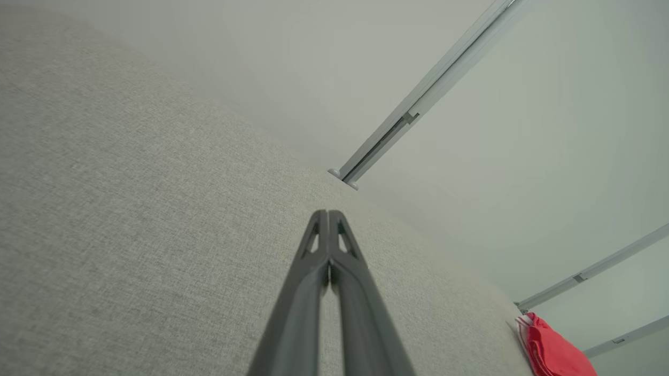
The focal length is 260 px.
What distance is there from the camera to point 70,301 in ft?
0.40

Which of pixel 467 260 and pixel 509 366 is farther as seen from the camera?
pixel 467 260

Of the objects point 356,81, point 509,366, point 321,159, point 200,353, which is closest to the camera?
point 200,353

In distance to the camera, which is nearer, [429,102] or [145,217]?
[145,217]

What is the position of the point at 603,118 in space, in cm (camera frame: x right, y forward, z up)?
(74.8, 69.9, 19.6)

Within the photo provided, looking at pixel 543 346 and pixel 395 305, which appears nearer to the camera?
pixel 395 305

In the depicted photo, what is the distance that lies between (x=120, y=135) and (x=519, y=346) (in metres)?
0.63

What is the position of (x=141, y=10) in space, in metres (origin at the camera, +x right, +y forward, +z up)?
(-0.421, 0.561, 0.389)

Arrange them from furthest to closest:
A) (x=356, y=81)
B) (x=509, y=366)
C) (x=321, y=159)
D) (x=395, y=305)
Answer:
(x=321, y=159), (x=356, y=81), (x=509, y=366), (x=395, y=305)

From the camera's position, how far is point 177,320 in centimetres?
14.5

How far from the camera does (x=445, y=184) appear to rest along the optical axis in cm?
81.1

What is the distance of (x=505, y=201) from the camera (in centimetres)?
84.5

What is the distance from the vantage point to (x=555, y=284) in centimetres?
106.8

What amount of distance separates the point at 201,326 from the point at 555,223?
3.747 feet

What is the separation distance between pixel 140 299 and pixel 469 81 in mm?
756

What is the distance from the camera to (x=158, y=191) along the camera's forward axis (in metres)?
0.20

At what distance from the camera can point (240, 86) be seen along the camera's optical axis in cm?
65.3

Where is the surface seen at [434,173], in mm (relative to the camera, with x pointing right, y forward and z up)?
(303, 791, 42)

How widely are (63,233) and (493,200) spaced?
3.192 ft

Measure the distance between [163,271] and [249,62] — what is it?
0.59 meters

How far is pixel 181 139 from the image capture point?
254 mm

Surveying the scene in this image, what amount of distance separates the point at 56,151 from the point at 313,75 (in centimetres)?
55.4

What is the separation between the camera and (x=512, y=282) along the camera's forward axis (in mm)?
1066
